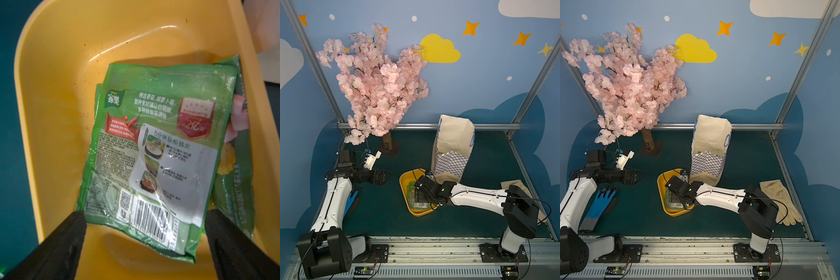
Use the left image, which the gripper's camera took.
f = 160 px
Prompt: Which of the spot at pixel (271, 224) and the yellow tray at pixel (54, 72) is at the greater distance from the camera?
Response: the yellow tray at pixel (54, 72)

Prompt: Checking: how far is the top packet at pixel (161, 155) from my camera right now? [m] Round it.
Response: around 0.12 meters

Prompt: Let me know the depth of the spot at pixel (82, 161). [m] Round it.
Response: around 0.17 meters

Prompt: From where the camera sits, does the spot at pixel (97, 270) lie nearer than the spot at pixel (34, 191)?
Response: no

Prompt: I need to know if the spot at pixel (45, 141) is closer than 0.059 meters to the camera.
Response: no

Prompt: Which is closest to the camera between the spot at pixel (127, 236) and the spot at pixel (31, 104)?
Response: the spot at pixel (31, 104)

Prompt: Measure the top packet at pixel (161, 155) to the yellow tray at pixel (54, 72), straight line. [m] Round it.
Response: around 0.13 meters

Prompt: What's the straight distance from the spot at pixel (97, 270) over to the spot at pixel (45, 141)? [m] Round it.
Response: around 0.12 meters

